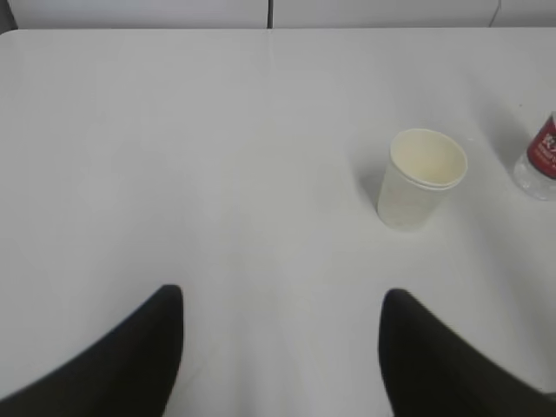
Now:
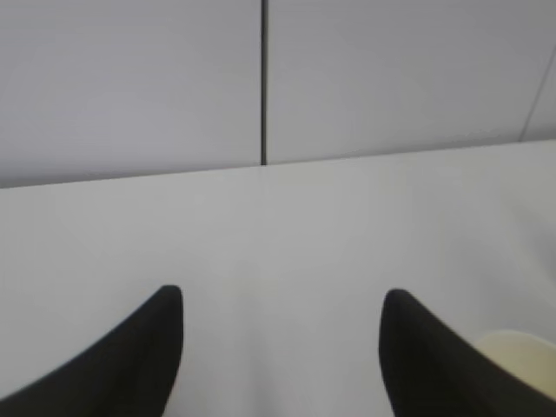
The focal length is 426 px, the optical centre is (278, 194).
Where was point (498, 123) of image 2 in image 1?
[472, 8]
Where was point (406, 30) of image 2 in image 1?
out of view
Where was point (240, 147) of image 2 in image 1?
[250, 9]
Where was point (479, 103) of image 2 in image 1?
out of view
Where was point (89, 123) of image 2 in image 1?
out of view
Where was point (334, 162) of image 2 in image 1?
[328, 30]
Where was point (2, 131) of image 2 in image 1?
out of view
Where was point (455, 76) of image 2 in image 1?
out of view
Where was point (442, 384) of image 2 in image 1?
on the gripper
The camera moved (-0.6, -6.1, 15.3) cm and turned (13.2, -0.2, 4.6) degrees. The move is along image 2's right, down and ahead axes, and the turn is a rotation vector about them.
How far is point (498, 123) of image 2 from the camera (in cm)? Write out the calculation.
Same point in image 1: (472, 8)
Lens distortion: small
Corrected for the turn = (472, 8) rotated by (-13.2, 0.2, -4.6) degrees = (449, 102)
Shift in x = 449 - 498 = -49 px
Pixels from centre = 449 - 278 = 171 px
Depth = (focal length * move right - pixels from centre * move ahead) / shift = (426 * (-0.6) - 171 * 15.3) / (-49) = (-255.6 - 2616.3) / (-49) = -2871.9 / (-49) = 58.6 cm
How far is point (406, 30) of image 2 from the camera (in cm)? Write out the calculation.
Same point in image 1: out of view, so can't triangulate
Depth by eye: about 48.5 cm
